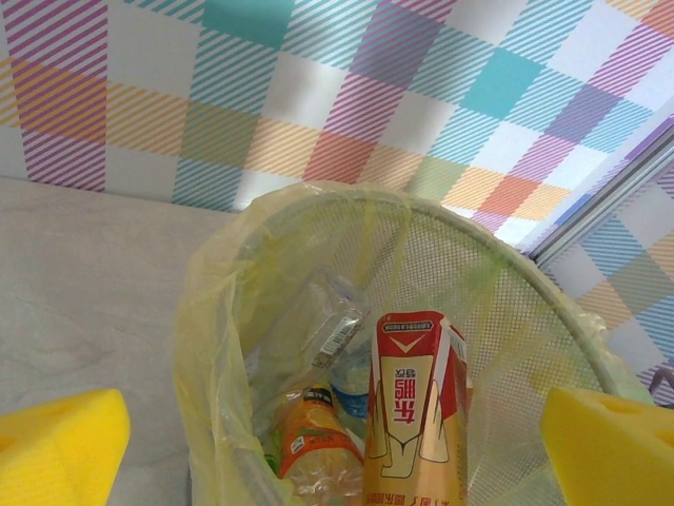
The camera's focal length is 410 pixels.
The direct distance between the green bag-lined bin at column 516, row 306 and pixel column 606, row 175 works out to 60.8 centimetres.
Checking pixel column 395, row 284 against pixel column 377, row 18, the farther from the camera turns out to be pixel column 377, row 18.
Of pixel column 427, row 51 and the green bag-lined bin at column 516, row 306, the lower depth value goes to the green bag-lined bin at column 516, row 306.
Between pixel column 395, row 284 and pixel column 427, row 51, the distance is 31.5 centimetres.
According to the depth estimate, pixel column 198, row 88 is 48.3 centimetres from the camera.
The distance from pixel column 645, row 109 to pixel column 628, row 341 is 41.2 centimetres.
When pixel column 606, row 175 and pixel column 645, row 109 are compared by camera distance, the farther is pixel column 606, row 175.
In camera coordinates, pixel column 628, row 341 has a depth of 76.4 centimetres.
